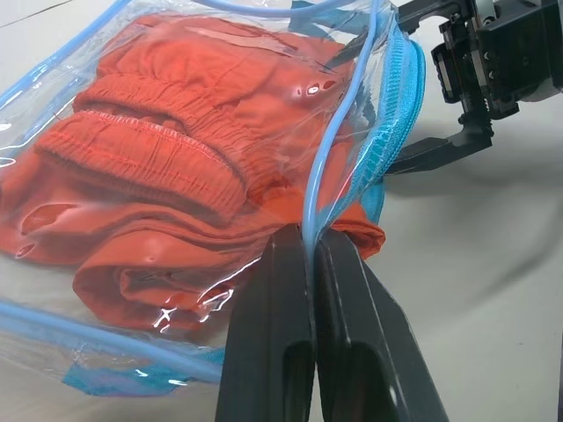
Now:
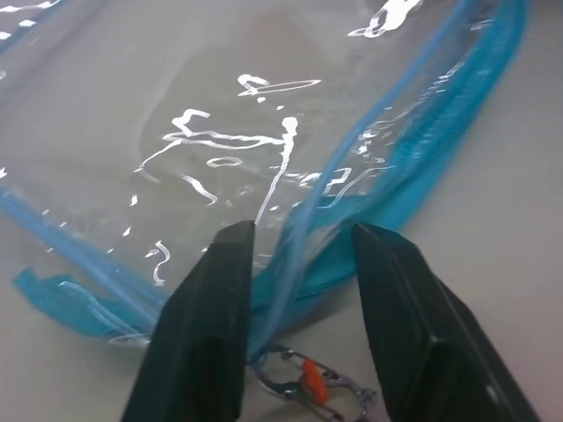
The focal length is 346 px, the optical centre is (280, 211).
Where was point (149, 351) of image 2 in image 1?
on the gripper
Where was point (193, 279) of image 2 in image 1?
on the gripper
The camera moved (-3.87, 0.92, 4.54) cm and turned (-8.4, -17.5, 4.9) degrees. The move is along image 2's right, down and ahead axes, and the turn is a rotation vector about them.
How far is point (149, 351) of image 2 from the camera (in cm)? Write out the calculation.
Match in image 1: it moves with the camera, so can't triangulate
Depth ≈ 6.2 cm
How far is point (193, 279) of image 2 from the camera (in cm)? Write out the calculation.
Match in image 1: it moves with the camera, so can't triangulate
Depth ≈ 7.1 cm
